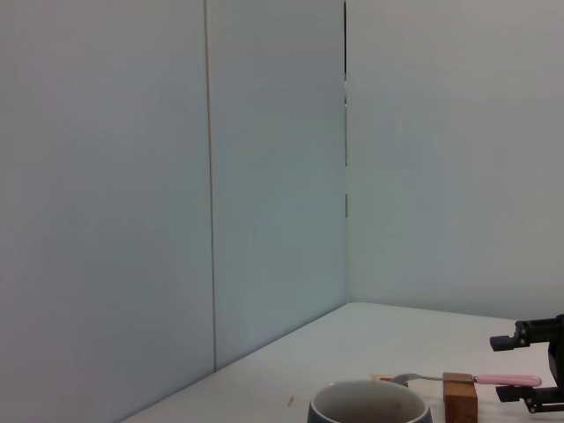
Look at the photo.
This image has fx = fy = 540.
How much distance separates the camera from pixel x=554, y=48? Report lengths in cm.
89.4 centimetres
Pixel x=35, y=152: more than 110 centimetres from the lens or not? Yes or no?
No
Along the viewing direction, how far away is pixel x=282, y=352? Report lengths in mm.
778 millimetres
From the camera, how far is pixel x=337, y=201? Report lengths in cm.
104.9 centimetres
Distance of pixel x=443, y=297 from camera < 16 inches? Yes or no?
No
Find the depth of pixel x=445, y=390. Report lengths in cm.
54.2 centimetres
